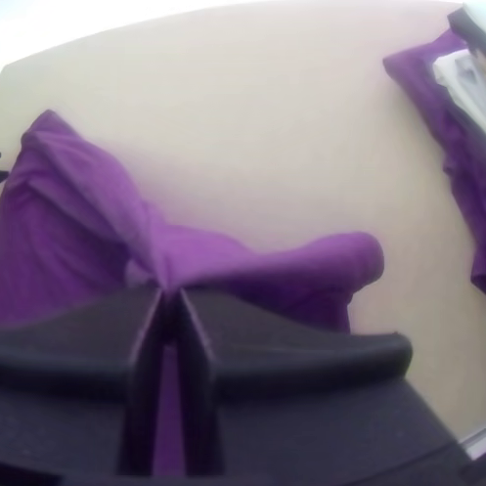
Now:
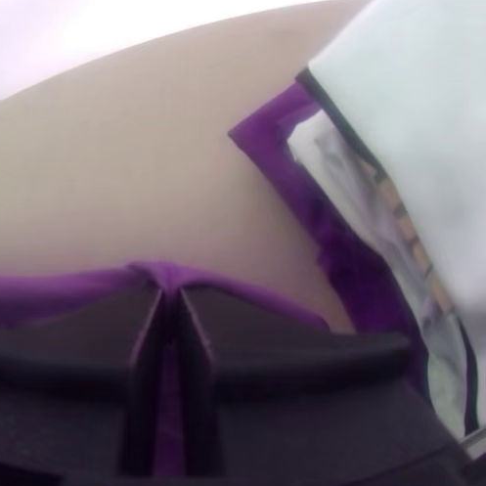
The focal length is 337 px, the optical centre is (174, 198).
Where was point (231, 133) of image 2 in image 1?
[385, 60]
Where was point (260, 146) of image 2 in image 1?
[406, 73]
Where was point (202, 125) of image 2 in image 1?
[350, 61]
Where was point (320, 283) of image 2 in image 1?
[441, 191]
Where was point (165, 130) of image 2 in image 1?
[317, 59]
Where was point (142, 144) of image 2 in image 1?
[295, 66]
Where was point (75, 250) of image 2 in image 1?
[215, 141]
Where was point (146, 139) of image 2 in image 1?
[298, 63]
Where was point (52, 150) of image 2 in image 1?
[198, 60]
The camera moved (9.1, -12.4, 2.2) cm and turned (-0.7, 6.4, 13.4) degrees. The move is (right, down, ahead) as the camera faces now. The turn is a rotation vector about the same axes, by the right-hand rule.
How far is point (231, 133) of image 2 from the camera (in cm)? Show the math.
Same point in image 1: (385, 60)
Lens distortion: too large to triangulate
Depth ≈ 25.1 cm
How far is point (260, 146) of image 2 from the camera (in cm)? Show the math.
Same point in image 1: (406, 73)
Lens distortion: too large to triangulate
Depth ≈ 23.6 cm
